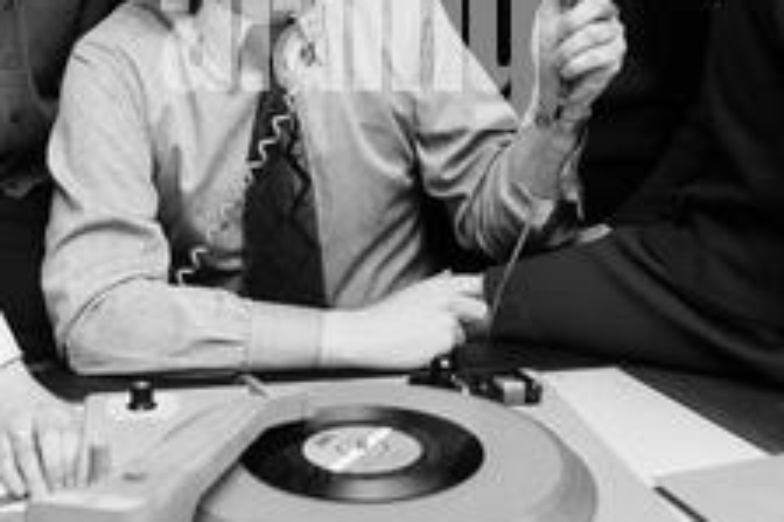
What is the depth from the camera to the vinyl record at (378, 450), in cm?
75.0
